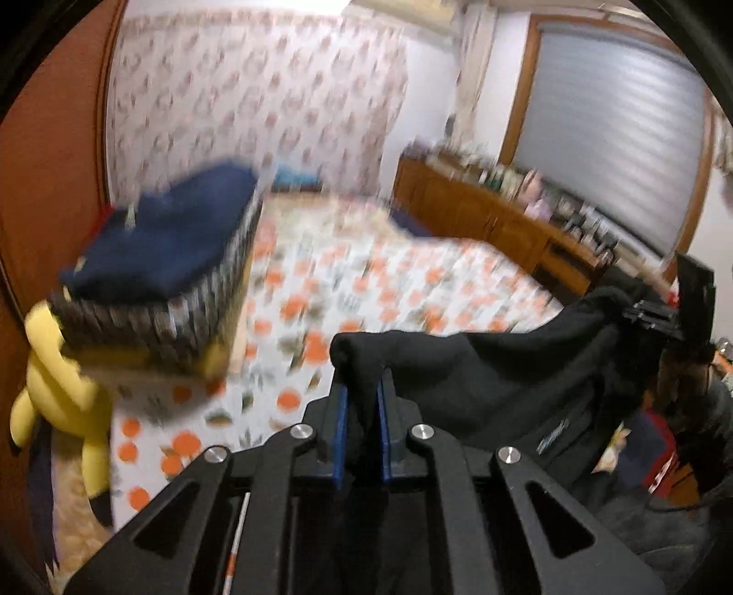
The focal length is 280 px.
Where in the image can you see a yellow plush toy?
(60,380)

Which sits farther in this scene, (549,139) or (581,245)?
(549,139)

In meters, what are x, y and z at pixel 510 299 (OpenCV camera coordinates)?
(0.263, -0.010, 0.461)

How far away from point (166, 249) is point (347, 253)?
11.67 inches

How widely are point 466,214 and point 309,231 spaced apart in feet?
3.625

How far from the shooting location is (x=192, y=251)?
236 mm

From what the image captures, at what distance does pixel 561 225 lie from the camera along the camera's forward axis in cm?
130.0

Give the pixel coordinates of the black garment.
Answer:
[495, 375]

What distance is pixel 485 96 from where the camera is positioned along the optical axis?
1.693 meters

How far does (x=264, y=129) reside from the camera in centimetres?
164.9

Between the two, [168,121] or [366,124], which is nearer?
[168,121]

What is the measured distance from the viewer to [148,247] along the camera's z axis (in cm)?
21.7

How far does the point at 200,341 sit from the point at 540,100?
2.382 m

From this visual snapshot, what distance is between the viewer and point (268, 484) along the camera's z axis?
5.4cm

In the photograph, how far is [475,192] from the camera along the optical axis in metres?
1.604

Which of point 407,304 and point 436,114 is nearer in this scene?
point 407,304

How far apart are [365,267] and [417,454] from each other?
0.387m

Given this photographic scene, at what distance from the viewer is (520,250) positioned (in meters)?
1.389

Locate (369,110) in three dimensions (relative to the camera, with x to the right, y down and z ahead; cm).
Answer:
(3.5, -152.2, 183.2)

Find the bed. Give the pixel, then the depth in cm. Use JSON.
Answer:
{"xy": [412, 284], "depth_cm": 43.2}
